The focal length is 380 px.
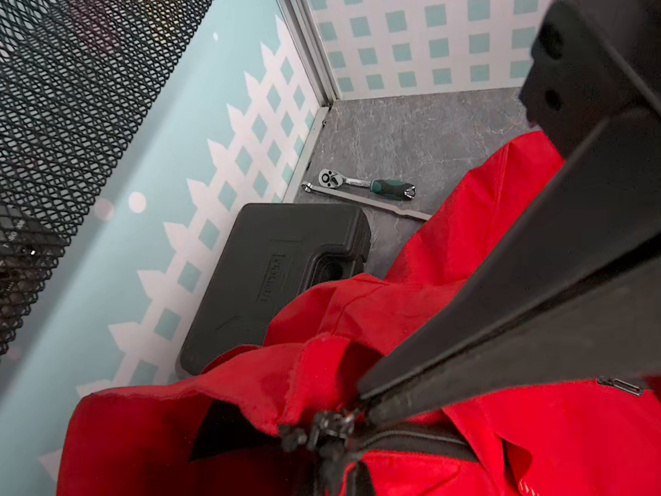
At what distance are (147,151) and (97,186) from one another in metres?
0.25

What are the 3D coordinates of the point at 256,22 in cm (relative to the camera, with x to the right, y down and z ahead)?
(-10.8, -30.5, 57.4)

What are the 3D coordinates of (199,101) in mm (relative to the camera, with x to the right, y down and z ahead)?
(-164, -170, 488)

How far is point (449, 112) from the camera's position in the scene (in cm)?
60.7

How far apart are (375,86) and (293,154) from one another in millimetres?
196

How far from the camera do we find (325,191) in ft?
1.96

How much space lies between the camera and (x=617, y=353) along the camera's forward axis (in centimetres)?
7.0

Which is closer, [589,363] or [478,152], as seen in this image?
[589,363]

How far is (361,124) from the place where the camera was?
664 mm

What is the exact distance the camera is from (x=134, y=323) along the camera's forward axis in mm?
424

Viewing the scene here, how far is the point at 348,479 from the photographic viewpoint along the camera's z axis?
0.276 ft

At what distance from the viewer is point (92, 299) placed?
381 millimetres

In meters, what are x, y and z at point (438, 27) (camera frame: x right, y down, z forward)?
(0.164, -0.312, 0.598)

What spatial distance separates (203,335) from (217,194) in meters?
0.18

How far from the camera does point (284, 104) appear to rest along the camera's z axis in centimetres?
65.3

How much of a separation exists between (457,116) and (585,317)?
58.0 centimetres

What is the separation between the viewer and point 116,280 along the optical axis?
0.40 m

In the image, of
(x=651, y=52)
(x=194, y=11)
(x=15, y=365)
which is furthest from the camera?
(x=15, y=365)

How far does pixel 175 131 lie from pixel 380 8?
0.36 m

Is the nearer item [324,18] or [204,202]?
[204,202]

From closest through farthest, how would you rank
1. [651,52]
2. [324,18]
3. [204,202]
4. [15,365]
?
1. [651,52]
2. [15,365]
3. [204,202]
4. [324,18]

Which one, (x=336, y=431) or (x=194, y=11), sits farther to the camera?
(x=194, y=11)
